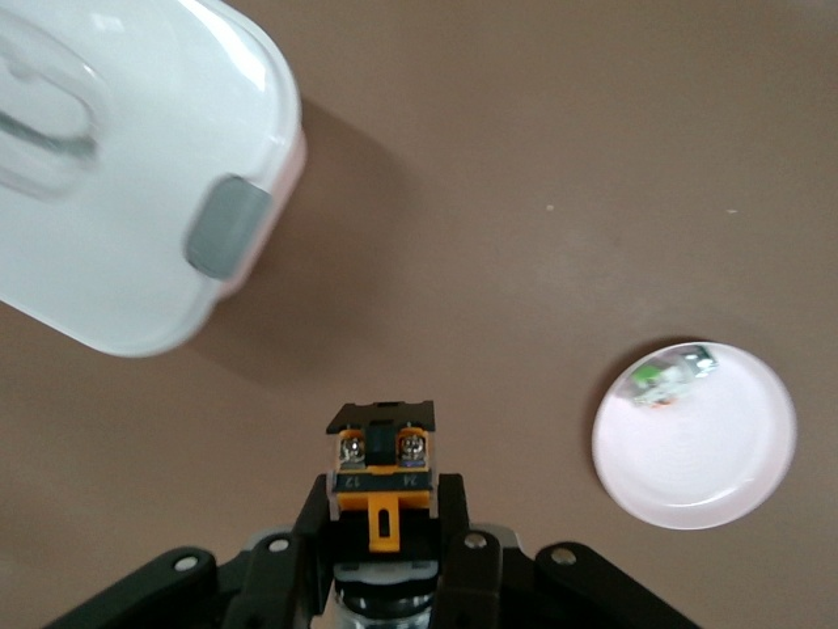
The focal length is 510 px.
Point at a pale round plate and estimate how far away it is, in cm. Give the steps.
Location: (697, 461)
Edge pixels: (593, 435), (795, 435)
Size in pixels = 795 - 593 = 202 px
Real size ≈ 18.9 cm
Depth = focal length * real size / size in pixels = 510 * 18.9 / 202 = 47.7 cm
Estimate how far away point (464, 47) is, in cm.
44.9
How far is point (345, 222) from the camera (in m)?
0.471
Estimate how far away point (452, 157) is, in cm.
46.1
